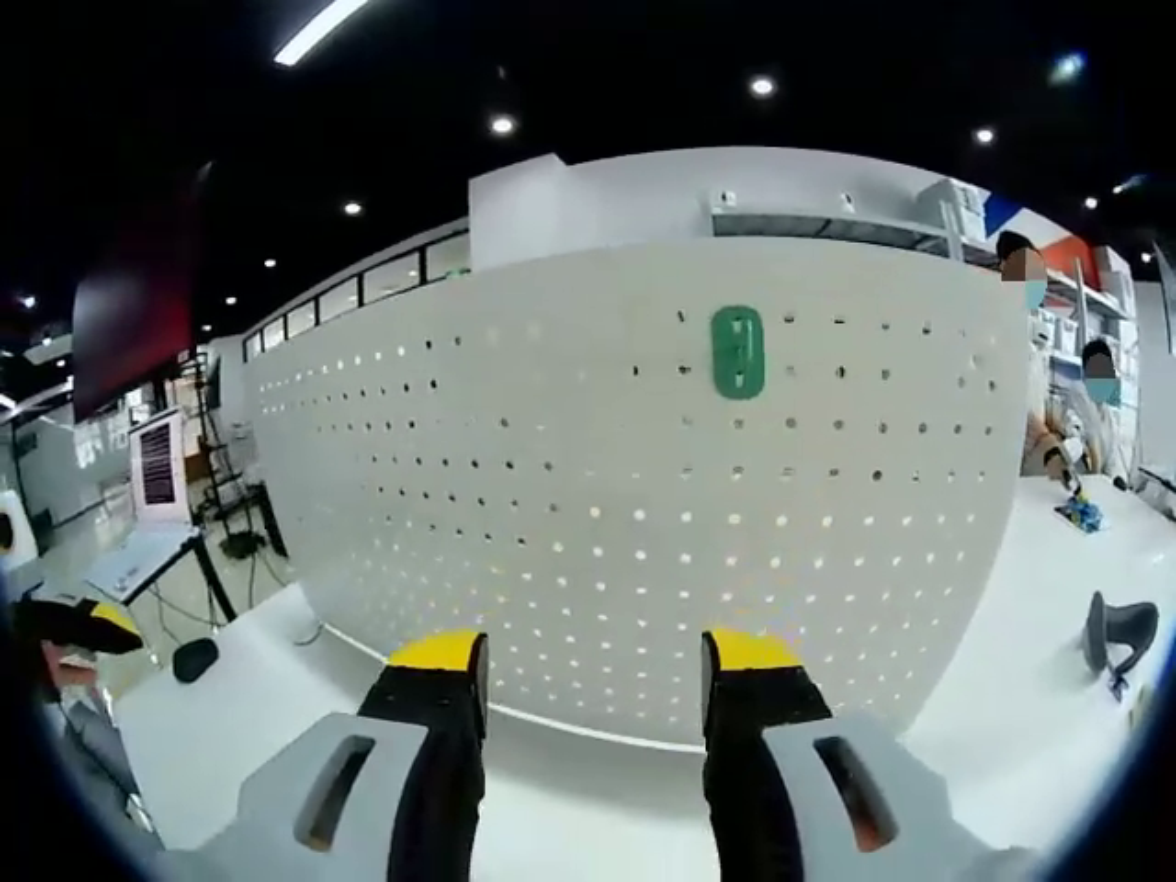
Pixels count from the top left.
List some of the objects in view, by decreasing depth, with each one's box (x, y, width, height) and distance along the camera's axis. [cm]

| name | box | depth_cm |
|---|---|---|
| metal shelf | [711, 209, 421, 111] | 177.8 |
| white pegboard | [246, 239, 779, 505] | 21.1 |
| green plastic part | [711, 305, 55, 96] | 16.8 |

